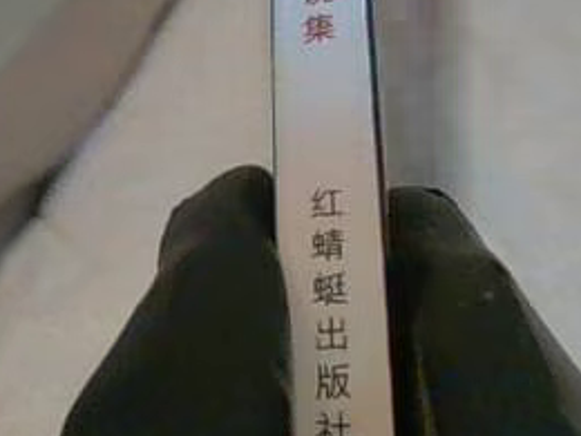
### Depth reading at pixel (x=253, y=349)?
6.3 cm

### How far is pixel (x=334, y=287) from where the picture was taken?
7.5 cm

### Where along the depth axis is pixel (x=347, y=103), counting from the camera?
8.1 cm

### How far from the camera would you say pixel (x=316, y=95) is?
8.3 cm

### What distance separates pixel (x=291, y=41) from the camera?
8.5 cm

